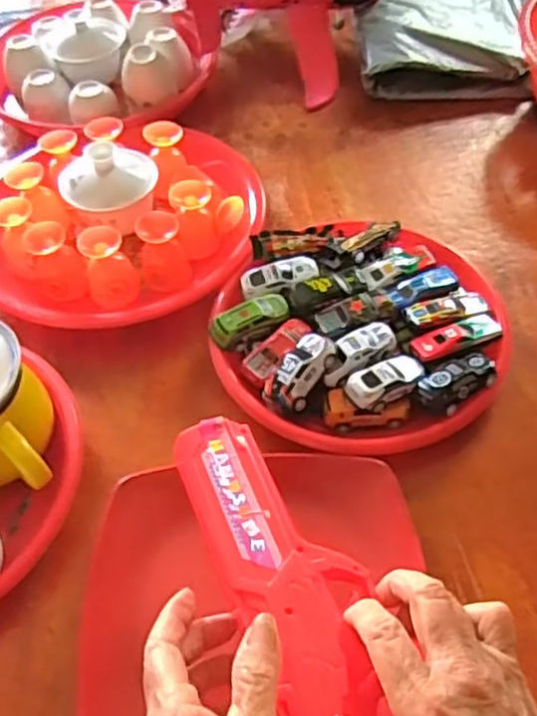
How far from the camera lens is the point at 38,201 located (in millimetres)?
628

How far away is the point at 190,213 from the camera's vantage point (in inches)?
23.64

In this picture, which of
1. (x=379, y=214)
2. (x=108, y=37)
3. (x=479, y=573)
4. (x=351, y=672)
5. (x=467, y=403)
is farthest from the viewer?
(x=108, y=37)

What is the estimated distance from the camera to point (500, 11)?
0.816 meters

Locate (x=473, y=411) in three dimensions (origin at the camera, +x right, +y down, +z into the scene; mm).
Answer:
(147, 39, 495)

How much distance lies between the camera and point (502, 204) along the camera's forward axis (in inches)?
25.95

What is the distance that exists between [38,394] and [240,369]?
0.477 ft

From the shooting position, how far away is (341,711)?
32.3cm

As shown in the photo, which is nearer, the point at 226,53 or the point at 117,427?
the point at 117,427

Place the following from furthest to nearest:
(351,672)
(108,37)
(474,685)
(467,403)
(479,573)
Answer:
(108,37)
(467,403)
(479,573)
(351,672)
(474,685)

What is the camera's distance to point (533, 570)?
0.445 meters

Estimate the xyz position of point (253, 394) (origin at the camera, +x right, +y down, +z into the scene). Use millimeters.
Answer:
(-10, 27, 511)

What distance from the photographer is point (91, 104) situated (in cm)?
72.4

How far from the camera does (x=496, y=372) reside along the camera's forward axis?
0.502 metres

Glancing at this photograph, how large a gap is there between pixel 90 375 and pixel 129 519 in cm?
13.5

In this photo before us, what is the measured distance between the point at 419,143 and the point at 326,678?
1.793 feet

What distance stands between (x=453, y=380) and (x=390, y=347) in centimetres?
5.4

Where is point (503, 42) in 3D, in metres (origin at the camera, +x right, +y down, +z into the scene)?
(0.254, -0.339, 0.761)

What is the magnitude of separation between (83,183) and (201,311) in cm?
15.0

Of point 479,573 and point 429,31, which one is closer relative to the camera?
point 479,573

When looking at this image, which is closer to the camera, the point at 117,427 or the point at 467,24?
the point at 117,427

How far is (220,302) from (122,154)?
0.155 meters

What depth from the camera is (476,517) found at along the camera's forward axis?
0.468 meters
